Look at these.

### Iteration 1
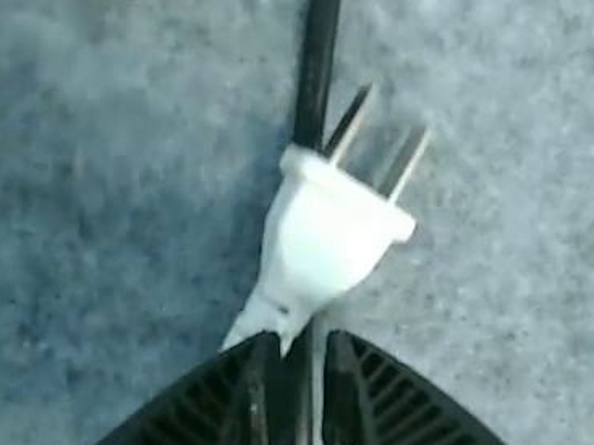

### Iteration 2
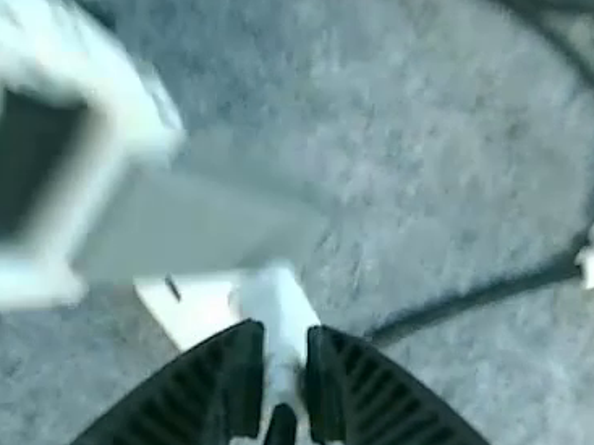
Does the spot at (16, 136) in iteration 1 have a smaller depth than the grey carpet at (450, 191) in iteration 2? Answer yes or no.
Yes.
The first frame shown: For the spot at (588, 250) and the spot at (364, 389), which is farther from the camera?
The spot at (588, 250).
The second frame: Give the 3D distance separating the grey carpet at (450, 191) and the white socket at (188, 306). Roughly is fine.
About 96 millimeters.
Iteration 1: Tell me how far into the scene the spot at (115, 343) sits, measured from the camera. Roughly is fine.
About 132 millimeters.
